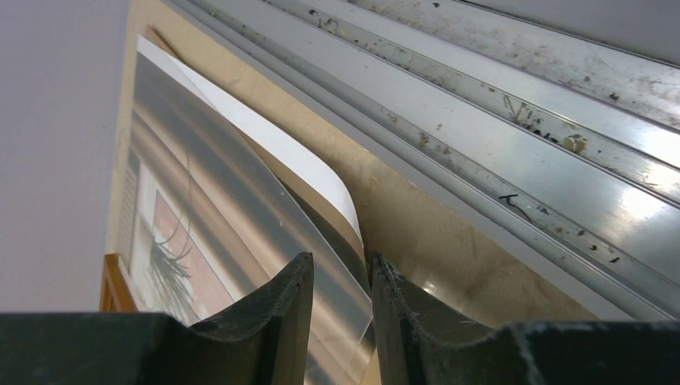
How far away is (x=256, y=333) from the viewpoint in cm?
6.3

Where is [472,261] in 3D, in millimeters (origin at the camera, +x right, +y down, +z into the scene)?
(48, 25, 133)

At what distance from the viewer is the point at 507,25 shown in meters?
0.169

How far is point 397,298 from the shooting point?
0.308 feet

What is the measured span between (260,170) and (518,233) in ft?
0.483

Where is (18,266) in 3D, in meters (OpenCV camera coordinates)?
(-0.469, 0.108, 0.539)

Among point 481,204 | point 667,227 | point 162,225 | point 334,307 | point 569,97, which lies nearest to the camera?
point 667,227

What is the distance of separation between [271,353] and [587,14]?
173 millimetres

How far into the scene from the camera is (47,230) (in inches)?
21.05

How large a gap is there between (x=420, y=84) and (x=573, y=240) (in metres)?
0.093

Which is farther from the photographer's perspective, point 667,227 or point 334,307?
point 334,307

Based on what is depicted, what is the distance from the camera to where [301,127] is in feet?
0.666

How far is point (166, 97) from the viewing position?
344 millimetres

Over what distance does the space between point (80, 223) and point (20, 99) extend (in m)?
0.200

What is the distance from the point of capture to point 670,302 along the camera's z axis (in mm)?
112

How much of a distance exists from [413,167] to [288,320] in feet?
0.329

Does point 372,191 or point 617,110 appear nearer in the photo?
point 617,110

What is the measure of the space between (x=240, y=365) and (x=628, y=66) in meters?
0.167

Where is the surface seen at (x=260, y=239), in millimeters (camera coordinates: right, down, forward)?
(-48, 29, 226)

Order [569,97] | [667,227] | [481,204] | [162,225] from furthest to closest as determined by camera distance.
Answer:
[162,225] → [481,204] → [569,97] → [667,227]

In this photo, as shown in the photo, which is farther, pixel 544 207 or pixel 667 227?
pixel 544 207

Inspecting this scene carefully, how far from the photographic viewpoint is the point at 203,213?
0.289 meters

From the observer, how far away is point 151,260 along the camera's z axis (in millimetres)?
388
